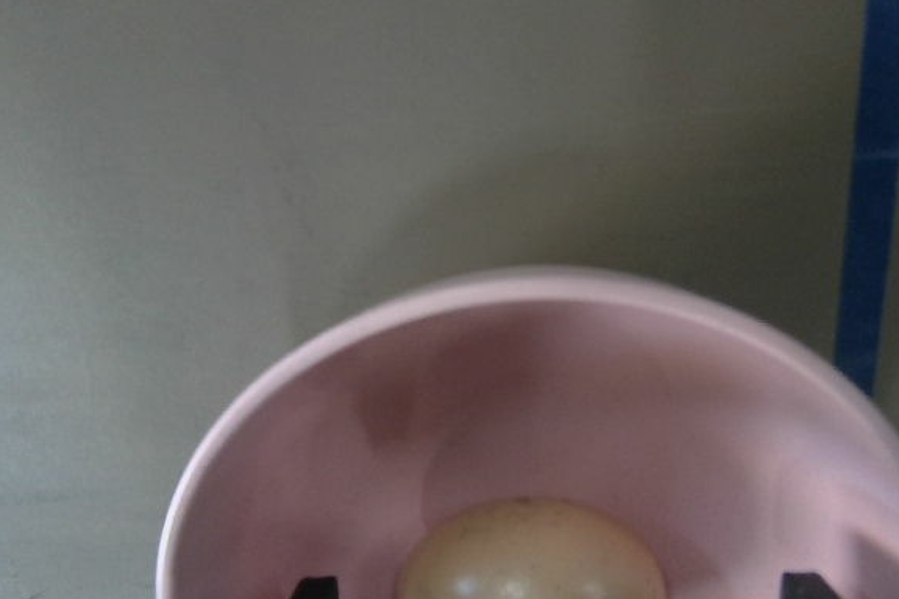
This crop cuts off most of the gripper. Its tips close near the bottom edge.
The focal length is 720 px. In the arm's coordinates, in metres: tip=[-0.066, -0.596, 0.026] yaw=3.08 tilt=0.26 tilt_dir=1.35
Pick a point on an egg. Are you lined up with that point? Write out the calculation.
Egg: pixel (533, 591)
Where the gripper would land: (554, 592)
Gap right in the picture: about -0.005 m
Gap up in the picture: about 0.008 m
Picture right, in the arm's axes = (cos(yaw), sin(yaw)) = (cos(3.08), sin(3.08)) = (-0.998, 0.062)
Picture up, in the arm's axes = (-sin(yaw), cos(yaw)) = (-0.062, -0.998)
Move = gap right * picture right + gap up * picture up = -0.005 * (-0.998, 0.062) + 0.008 * (-0.062, -0.998) = (0.004, -0.008) m
Target = tip + move = (-0.066, -0.596) + (0.004, -0.008) = (-0.062, -0.604) m
Distance to move = sqrt(0.004^2 + (-0.008)^2) = 0.009 m
Lined up (within 0.02 m)? 0.009 < 0.02, so yes
